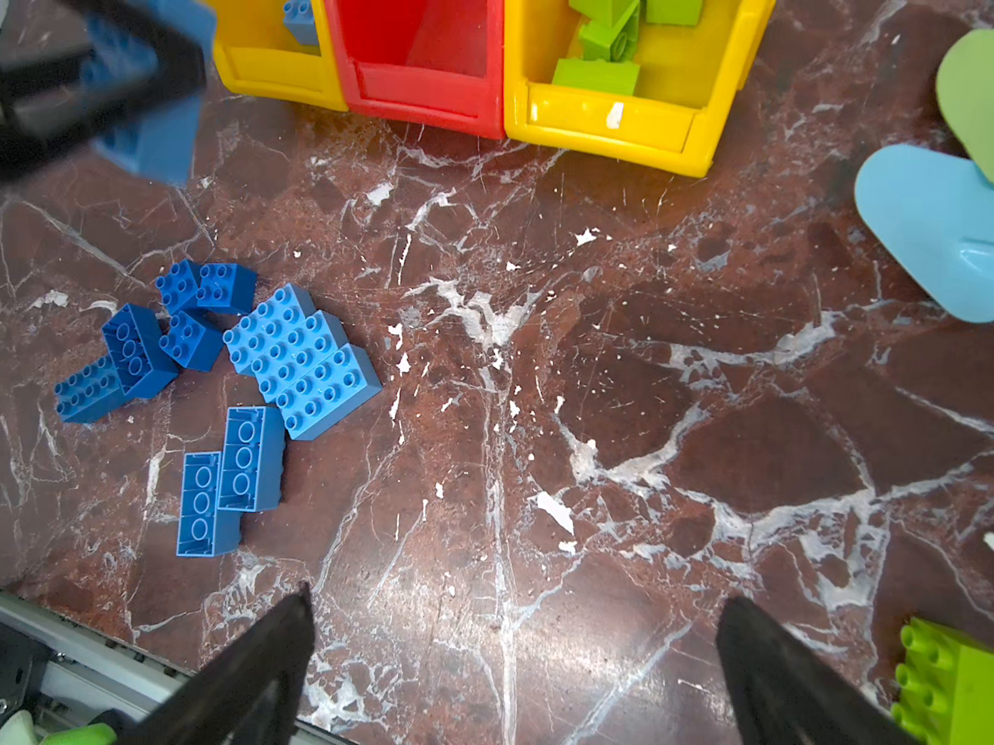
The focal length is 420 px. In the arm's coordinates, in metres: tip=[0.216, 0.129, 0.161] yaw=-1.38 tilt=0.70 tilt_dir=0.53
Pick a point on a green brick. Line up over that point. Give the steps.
Green brick: pixel (954, 683)
Spot straight below the gripper: (579, 519)
Gap right in the picture ≈ 0.148 m
Gap up in the picture ≈ -0.051 m
Picture right, in the arm's axes = (cos(yaw), sin(yaw)) = (cos(-1.38), sin(-1.38)) = (0.190, -0.982)
Picture up, in the arm's axes = (-sin(yaw), cos(yaw)) = (0.982, 0.190)
Move = gap right × picture right + gap up × picture up = 0.148 × (0.190, -0.982) + (-0.051) × (0.982, 0.190) = (-0.022, -0.155) m
New position = tip + move = (0.216, 0.129) + (-0.022, -0.155) = (0.194, -0.026) m
Length of the move = √((-0.022)² + (-0.155)²) = 0.157 m
Lined up before the move (within 0.02 m)? 0.157 ≥ 0.02, so no
